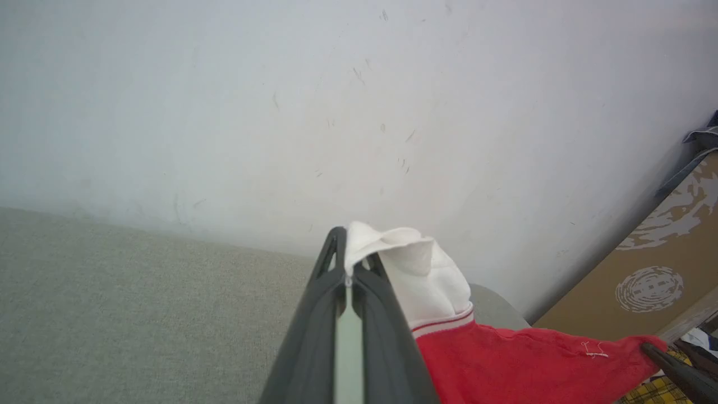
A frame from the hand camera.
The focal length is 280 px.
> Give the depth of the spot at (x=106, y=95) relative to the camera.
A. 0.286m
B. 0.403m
B.
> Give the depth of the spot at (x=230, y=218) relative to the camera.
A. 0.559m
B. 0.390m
A.
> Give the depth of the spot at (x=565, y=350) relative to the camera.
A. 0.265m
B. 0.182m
A.
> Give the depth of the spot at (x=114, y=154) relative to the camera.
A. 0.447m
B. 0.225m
A.
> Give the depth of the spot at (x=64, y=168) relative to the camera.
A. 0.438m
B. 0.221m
A.
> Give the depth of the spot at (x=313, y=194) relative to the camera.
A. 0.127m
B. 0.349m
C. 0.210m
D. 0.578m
D.
